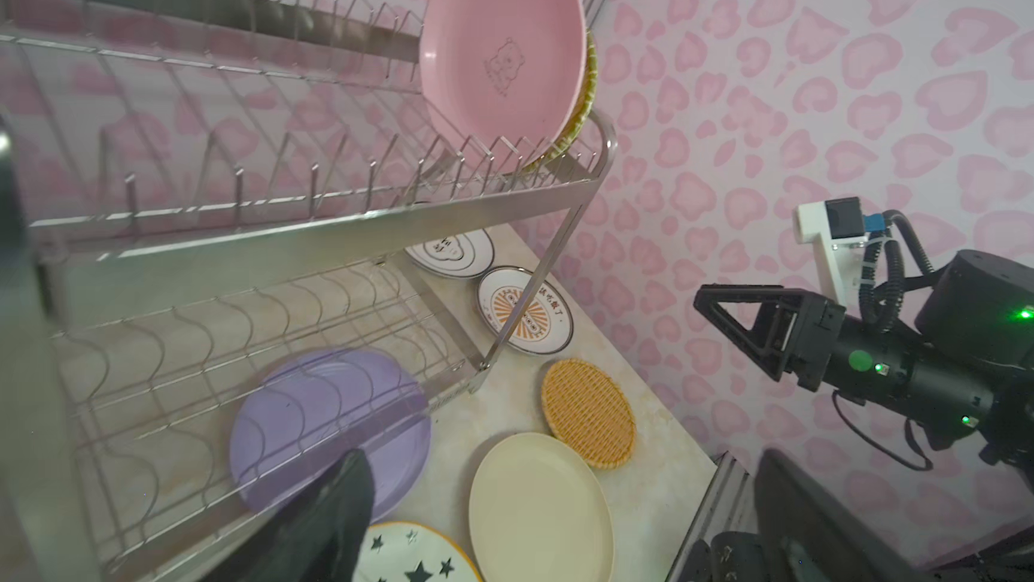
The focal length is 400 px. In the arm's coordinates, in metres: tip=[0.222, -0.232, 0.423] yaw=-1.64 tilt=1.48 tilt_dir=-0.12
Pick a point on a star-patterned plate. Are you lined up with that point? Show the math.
Star-patterned plate: at (413, 566)
Spot straight below the gripper: below the picture
Offset right in the picture ≈ 0.056 m
Offset up in the picture ≈ 0.128 m
Picture right, in the arm's axes = (cos(yaw), sin(yaw)) = (cos(-1.64), sin(-1.64)) = (-0.069, -0.998)
Picture up, in the arm's axes = (-sin(yaw), cos(yaw)) = (0.998, -0.069)
Move = offset right × picture right + offset up × picture up = 0.056 × (-0.069, -0.998) + 0.128 × (0.998, -0.069) = (0.124, -0.065) m
Target = tip + move = (0.222, -0.232) + (0.124, -0.065) = (0.346, -0.297) m
Length of the move = √(0.124² + (-0.065)²) = 0.140 m
Lined up (within 0.02 m)? 0.140 ≥ 0.02, so no
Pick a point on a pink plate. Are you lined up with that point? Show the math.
Pink plate: at (504, 22)
Spot straight below the gripper: below the picture
Offset right in the picture ≈ -0.067 m
Offset up in the picture ≈ 0.375 m
Picture right, in the arm's axes = (cos(yaw), sin(yaw)) = (cos(-1.64), sin(-1.64)) = (-0.069, -0.998)
Picture up, in the arm's axes = (-sin(yaw), cos(yaw)) = (0.998, -0.069)
Move = offset right × picture right + offset up × picture up = -0.067 × (-0.069, -0.998) + 0.375 × (0.998, -0.069) = (0.379, 0.041) m
Target = tip + move = (0.222, -0.232) + (0.379, 0.041) = (0.601, -0.191) m
Length of the move = √(0.379² + 0.041²) = 0.381 m
Lined up (within 0.02 m)? 0.381 ≥ 0.02, so no
